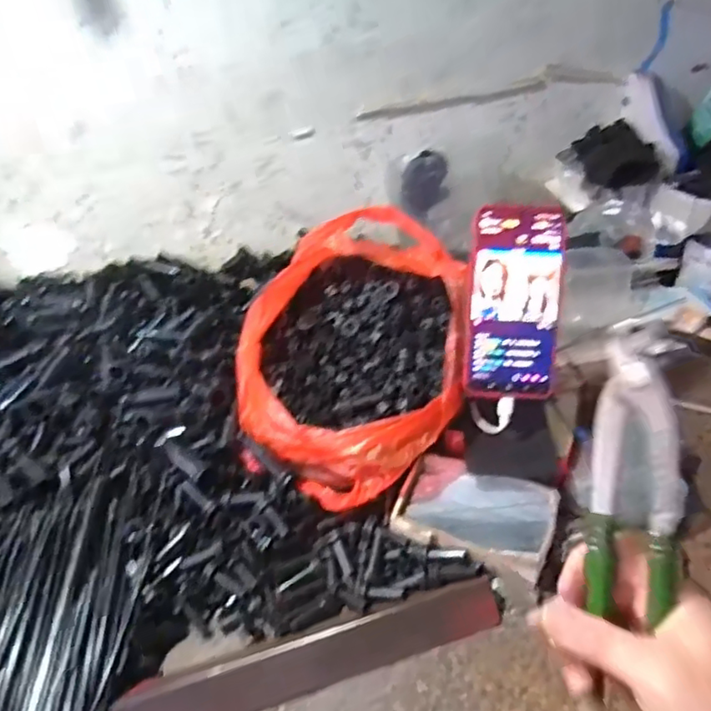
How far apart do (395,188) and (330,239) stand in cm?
19.3

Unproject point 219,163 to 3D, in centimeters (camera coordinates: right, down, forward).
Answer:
(-17.4, -24.4, 75.8)

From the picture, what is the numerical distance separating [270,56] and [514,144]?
359 mm

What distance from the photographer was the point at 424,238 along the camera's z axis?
58.2 cm

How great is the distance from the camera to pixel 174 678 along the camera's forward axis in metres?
0.440

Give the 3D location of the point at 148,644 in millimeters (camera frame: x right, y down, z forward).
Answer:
(-158, 220, 453)

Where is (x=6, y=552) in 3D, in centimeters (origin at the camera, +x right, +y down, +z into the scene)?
(-28.3, 16.0, 48.1)

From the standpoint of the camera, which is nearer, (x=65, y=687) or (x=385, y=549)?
(x=65, y=687)

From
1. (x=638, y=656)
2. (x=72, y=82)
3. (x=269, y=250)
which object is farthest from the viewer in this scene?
(x=269, y=250)

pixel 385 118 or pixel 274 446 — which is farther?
pixel 385 118

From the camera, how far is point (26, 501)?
526 mm

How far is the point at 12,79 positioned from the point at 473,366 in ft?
1.931

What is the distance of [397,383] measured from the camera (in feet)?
1.844

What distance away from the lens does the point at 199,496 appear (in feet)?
1.734

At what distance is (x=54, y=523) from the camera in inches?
19.86

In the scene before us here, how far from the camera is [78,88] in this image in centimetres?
67.8

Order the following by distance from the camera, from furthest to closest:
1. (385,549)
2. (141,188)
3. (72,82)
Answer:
(141,188) > (72,82) > (385,549)

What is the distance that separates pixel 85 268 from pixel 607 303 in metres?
0.667

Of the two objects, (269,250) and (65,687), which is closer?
(65,687)

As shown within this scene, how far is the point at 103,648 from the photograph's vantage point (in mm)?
438

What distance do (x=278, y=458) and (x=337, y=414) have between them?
0.068 meters

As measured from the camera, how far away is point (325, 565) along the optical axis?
512 millimetres

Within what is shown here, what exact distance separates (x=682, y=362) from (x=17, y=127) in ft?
2.639
